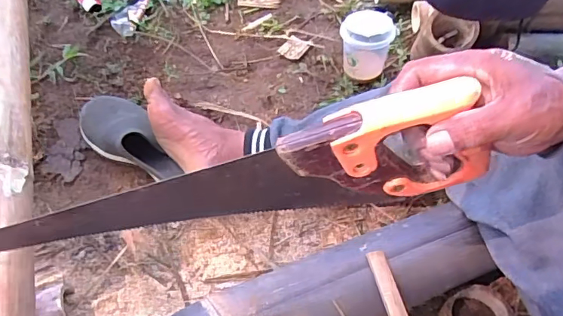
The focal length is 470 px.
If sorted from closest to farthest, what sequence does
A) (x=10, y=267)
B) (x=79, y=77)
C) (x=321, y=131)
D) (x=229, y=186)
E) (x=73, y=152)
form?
(x=321, y=131) → (x=229, y=186) → (x=10, y=267) → (x=73, y=152) → (x=79, y=77)

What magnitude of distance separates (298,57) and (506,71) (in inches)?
23.97

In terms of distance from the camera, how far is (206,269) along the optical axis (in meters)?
0.668

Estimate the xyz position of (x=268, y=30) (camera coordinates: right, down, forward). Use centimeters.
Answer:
(-2.7, -25.5, 96.0)

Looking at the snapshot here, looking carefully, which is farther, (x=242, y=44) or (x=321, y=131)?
(x=242, y=44)

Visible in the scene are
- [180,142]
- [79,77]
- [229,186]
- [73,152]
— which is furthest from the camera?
[79,77]

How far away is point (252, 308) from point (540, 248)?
0.957 feet

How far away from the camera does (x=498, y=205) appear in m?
0.502

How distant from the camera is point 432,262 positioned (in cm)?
54.0

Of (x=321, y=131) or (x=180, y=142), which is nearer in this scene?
(x=321, y=131)

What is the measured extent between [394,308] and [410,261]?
0.225 ft

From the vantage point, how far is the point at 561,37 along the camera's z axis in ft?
2.693

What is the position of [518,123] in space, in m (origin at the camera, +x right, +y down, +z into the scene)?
(0.153, -0.022, 0.312)

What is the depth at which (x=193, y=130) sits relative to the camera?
0.701 meters

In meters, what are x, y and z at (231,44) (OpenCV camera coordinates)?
(-0.102, -0.226, 0.955)

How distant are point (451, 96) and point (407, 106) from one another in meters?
0.029

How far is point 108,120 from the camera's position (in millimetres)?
761

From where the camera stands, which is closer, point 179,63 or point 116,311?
point 116,311

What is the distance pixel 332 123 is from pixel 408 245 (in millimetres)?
262

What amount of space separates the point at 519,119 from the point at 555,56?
60.0 cm

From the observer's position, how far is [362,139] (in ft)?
1.088

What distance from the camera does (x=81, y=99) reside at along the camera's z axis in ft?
2.905

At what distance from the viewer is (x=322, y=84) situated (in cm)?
86.9
